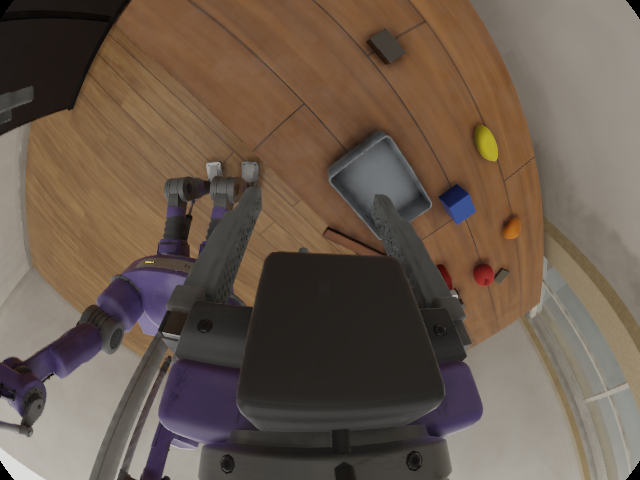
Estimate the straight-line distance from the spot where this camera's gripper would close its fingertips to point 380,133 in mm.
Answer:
239

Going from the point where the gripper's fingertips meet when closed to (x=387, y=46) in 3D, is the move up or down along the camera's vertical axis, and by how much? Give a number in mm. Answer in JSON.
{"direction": "up", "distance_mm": 255}

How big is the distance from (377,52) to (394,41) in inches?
1.31

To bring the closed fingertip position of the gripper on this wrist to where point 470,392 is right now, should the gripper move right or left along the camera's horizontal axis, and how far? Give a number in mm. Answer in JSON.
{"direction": "right", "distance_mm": 40}

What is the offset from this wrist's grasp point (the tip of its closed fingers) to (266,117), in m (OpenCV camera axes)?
(-0.086, -0.171, 0.174)

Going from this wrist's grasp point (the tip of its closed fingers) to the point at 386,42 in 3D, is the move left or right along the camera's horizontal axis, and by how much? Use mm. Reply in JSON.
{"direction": "right", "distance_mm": 99}

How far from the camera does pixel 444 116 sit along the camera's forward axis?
1.100 ft

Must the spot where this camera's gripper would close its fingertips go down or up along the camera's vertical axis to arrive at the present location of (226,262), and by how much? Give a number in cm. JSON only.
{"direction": "down", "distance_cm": 3.8}

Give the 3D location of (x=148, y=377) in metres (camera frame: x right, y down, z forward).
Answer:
(-0.423, 0.339, 0.398)

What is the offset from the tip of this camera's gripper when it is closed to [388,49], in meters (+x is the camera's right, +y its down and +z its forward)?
(0.102, -0.251, 0.088)

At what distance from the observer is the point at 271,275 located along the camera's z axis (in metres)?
0.044

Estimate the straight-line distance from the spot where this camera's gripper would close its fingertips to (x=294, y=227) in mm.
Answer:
1204

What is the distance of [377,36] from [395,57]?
42 mm

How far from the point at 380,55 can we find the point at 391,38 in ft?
0.112

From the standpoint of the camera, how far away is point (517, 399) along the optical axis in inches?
49.42

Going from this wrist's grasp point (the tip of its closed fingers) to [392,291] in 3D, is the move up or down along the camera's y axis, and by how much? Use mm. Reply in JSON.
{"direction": "down", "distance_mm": 39}

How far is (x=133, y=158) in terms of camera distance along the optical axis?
1036 mm

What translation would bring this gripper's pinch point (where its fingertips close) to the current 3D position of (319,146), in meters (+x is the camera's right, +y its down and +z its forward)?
(0.001, -0.128, 0.207)

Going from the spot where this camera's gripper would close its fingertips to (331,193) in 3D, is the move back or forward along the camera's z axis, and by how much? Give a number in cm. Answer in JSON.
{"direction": "forward", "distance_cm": 25.8}

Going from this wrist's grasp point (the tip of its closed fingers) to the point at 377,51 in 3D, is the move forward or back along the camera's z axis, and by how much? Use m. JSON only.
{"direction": "forward", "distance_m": 0.099}
